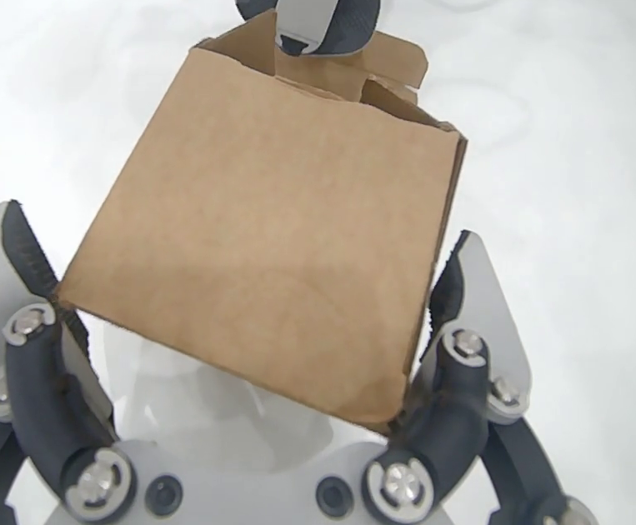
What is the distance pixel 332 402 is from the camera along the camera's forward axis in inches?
3.30

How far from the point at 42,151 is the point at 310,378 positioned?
17.5 centimetres

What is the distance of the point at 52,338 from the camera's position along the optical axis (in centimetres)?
7.6

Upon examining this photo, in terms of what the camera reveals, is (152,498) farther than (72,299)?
No

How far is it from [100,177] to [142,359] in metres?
0.09

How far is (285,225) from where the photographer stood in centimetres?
9.1

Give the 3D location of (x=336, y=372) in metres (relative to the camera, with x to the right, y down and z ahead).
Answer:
(0.003, 0.022, 0.085)

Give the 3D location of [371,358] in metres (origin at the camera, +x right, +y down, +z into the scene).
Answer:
(0.011, 0.020, 0.088)

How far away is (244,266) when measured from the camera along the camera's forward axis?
86 millimetres

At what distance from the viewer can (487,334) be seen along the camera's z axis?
9.7 cm

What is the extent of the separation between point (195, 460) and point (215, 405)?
2.0cm

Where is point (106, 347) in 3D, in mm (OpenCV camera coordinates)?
(-84, 35, 153)

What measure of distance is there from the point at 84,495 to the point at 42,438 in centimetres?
1.6

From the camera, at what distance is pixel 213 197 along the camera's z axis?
0.297ft

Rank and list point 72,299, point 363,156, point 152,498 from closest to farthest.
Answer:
point 152,498 < point 72,299 < point 363,156

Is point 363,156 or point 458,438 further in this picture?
point 363,156

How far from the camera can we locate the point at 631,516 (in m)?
0.17

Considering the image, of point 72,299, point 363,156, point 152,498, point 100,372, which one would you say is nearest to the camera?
point 152,498

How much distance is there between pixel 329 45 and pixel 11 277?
0.447 ft

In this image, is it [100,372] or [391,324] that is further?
[100,372]

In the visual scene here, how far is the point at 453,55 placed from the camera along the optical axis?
0.22 m

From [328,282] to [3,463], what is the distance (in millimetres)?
74

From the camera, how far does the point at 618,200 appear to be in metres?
0.21
